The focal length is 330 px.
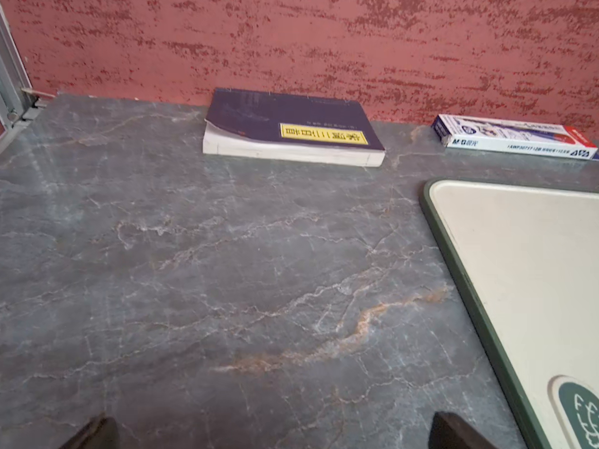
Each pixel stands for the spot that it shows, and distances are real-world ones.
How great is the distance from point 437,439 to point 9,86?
507mm

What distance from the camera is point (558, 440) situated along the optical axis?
0.178 meters

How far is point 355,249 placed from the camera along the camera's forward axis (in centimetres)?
26.6

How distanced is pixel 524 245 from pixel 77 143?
0.417 metres

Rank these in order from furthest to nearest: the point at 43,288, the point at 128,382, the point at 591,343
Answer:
the point at 591,343
the point at 43,288
the point at 128,382

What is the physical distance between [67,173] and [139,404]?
0.694 ft

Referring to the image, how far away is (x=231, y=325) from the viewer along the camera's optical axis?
0.662 ft

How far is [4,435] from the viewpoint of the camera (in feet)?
0.465

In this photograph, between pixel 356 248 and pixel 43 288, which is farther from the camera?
pixel 356 248

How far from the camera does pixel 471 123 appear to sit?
423 mm

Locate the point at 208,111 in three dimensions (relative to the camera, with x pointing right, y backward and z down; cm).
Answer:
(-10.9, -38.7, -12.4)

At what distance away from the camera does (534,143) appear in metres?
0.411

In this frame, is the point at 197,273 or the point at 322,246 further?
the point at 322,246

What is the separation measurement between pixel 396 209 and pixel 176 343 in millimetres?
219

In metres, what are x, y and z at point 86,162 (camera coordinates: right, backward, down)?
(-0.197, -0.292, -0.053)

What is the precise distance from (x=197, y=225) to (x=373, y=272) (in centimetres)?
14.2

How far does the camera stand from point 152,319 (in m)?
0.196

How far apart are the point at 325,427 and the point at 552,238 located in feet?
0.862

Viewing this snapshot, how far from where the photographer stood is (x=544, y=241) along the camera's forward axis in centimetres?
30.2

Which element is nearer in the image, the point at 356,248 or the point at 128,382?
the point at 128,382

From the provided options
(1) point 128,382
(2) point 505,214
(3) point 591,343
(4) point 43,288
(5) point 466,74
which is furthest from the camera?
(5) point 466,74

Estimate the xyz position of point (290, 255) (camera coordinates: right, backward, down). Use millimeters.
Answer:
(-8, -251, 22)

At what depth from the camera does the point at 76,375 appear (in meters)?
0.165
